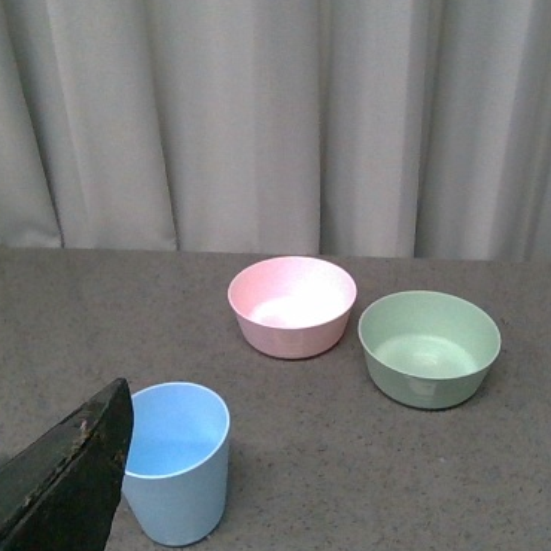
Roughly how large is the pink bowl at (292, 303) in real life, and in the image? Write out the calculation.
Actual span ≈ 11.2 cm
Opposite edges: (233, 307), (350, 307)
Span in pixels = 350 - 233 = 117 px
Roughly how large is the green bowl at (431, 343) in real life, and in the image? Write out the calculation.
Actual span ≈ 11.4 cm
Opposite edges: (365, 349), (499, 349)
Span in pixels = 499 - 365 = 134 px
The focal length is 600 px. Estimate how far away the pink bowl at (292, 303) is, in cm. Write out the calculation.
Distance from the camera = focal length · actual span / span in pixels = 600 · 11.2 / 117 = 57.4 cm
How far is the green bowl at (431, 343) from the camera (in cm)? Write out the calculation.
Distance from the camera = focal length · actual span / span in pixels = 600 · 11.4 / 134 = 51.0 cm
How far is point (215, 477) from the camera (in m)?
0.357
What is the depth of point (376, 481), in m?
0.425
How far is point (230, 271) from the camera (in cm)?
67.3
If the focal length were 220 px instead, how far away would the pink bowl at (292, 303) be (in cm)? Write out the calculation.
Distance from the camera = focal length · actual span / span in pixels = 220 · 11.2 / 117 = 21.1 cm
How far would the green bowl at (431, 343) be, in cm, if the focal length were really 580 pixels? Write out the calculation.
Distance from the camera = focal length · actual span / span in pixels = 580 · 11.4 / 134 = 49.3 cm
